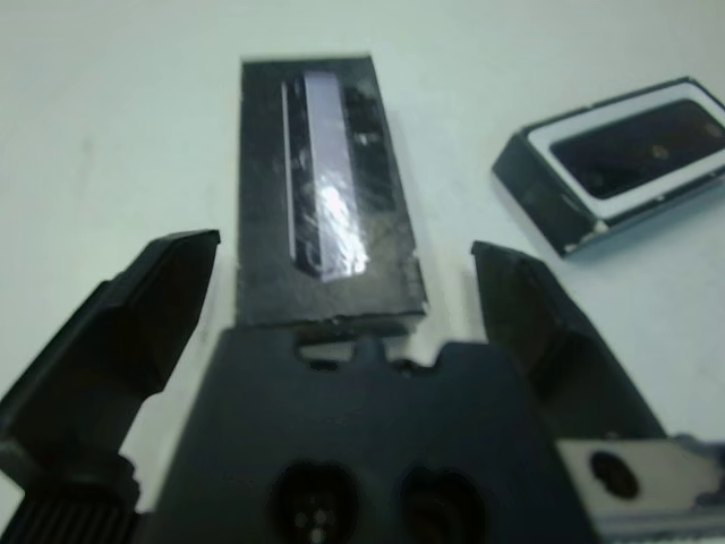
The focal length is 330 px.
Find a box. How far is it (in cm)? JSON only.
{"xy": [331, 269], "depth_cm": 9.7}
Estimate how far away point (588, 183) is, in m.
0.12
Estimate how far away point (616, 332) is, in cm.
11.8
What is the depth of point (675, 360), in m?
0.11
